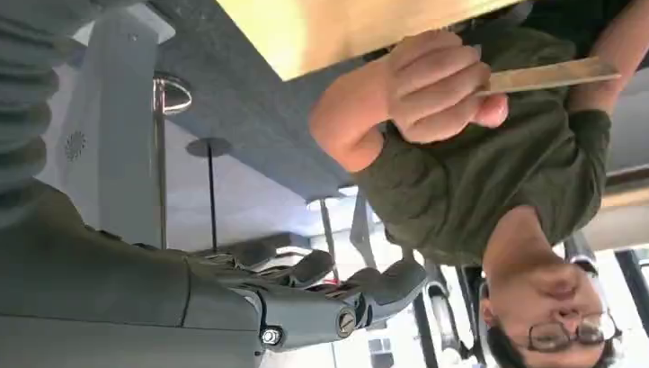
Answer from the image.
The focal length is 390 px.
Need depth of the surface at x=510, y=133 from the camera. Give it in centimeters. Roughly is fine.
~75 cm
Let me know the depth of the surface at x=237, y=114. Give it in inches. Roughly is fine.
~86 in
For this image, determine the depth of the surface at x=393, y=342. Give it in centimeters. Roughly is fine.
~528 cm
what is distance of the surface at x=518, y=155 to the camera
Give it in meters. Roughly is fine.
~0.75 m
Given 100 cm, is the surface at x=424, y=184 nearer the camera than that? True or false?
true
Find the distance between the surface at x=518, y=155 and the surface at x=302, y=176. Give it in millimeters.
~2653 mm
